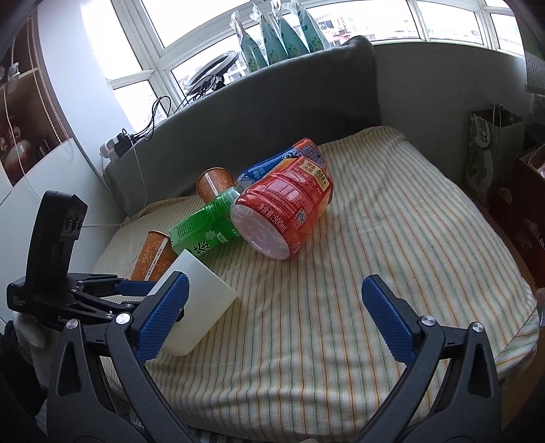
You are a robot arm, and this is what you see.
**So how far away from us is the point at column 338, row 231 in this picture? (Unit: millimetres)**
About 233 mm

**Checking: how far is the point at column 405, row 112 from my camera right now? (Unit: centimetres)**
About 37.5 cm

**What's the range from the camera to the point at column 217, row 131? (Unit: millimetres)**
About 441 mm

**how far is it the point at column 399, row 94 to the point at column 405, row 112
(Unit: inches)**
About 1.9 in

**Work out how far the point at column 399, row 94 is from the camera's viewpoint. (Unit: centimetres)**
About 34.9 cm

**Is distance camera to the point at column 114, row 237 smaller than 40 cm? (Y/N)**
N

